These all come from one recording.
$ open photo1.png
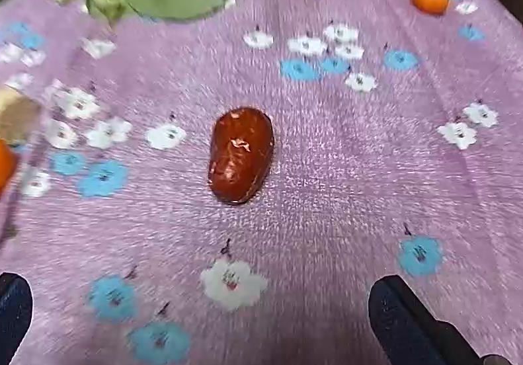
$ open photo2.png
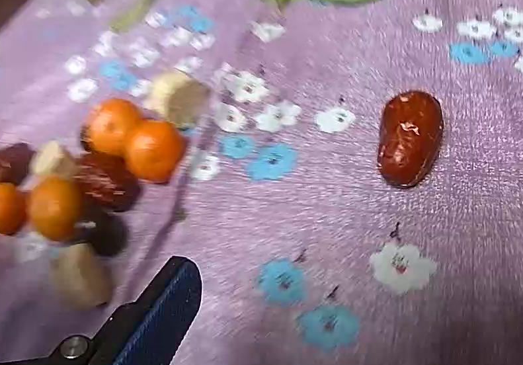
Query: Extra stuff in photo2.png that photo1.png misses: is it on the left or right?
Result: left
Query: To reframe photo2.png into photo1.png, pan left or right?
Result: right
